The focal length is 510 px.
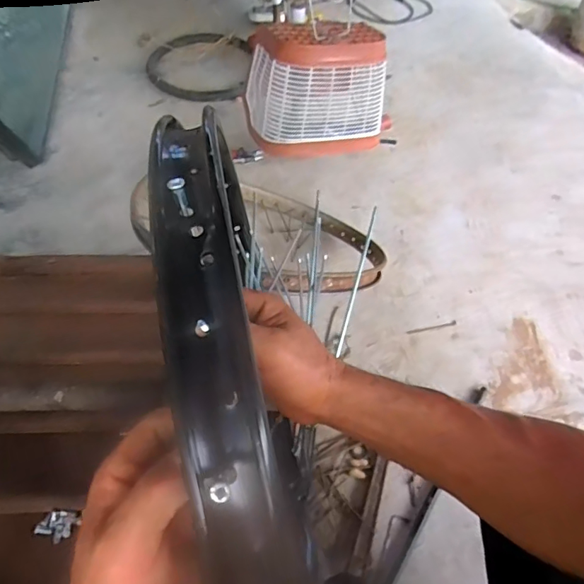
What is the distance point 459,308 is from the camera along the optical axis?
1.152 m

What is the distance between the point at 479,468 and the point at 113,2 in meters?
2.365

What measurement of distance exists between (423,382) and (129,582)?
0.872 metres

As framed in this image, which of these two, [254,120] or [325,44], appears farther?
[254,120]

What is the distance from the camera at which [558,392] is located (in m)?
1.027

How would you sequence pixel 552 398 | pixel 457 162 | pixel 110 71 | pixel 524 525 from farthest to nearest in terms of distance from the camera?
pixel 110 71 > pixel 457 162 > pixel 552 398 > pixel 524 525

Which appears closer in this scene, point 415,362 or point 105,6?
point 415,362

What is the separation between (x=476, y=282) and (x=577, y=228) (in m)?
0.396

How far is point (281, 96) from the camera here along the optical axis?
1112mm

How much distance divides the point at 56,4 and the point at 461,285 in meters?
2.132

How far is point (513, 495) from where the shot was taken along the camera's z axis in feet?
1.111

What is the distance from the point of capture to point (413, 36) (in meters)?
2.163

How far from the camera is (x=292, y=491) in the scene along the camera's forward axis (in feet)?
2.118

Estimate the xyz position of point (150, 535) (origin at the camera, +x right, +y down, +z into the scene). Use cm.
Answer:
(-6.8, 11.8, 24.7)

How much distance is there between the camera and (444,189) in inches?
56.44

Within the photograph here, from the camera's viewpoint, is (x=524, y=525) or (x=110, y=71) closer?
(x=524, y=525)

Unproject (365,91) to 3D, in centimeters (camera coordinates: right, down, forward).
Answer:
(16.4, -44.5, 113.1)

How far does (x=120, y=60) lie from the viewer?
6.233 ft

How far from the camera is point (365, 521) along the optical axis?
0.842 meters

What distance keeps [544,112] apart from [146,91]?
1.367m

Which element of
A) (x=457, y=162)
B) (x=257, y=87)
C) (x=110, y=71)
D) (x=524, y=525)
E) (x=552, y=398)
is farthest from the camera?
(x=110, y=71)

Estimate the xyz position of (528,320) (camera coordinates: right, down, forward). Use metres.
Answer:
(0.532, 0.064, 1.145)

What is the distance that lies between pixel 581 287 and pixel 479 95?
903mm
